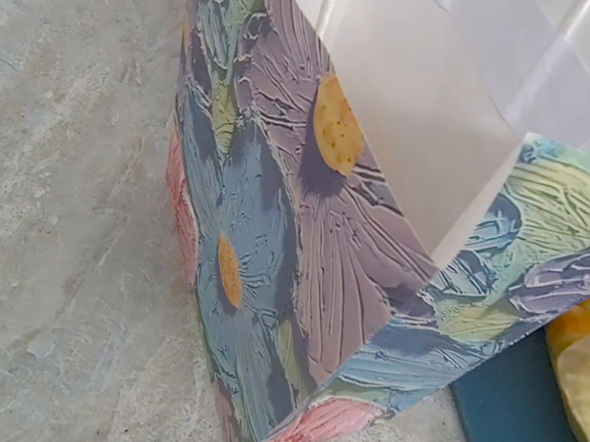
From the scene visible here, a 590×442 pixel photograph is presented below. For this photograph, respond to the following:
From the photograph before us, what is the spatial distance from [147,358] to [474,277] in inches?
9.65

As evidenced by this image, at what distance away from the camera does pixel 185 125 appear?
33.8cm

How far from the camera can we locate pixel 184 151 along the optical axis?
0.356 m

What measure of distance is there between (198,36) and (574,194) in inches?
7.09

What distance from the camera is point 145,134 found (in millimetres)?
450

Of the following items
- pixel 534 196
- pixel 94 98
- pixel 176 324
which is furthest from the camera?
pixel 94 98

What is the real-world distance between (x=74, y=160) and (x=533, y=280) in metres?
0.341

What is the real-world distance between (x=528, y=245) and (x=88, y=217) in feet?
1.036

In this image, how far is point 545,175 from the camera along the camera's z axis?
0.157 m

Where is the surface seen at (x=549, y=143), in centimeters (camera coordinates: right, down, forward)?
(6.4, -1.8, 15.0)

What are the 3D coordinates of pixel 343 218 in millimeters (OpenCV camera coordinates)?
(13, 0, 165)

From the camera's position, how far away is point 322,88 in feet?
0.538

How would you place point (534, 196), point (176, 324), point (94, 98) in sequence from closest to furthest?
point (534, 196), point (176, 324), point (94, 98)

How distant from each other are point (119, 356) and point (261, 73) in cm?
23.4

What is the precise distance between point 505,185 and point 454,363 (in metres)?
0.137

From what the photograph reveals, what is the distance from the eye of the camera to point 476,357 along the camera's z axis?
268 mm

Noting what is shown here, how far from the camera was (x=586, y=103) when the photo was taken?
0.202m

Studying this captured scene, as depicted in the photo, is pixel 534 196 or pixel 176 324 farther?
pixel 176 324

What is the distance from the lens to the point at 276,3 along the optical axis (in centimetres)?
18.1

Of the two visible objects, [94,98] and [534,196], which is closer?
[534,196]

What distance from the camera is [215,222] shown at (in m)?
0.298

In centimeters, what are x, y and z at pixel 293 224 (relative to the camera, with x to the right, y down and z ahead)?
(-0.2, 0.1, 20.5)
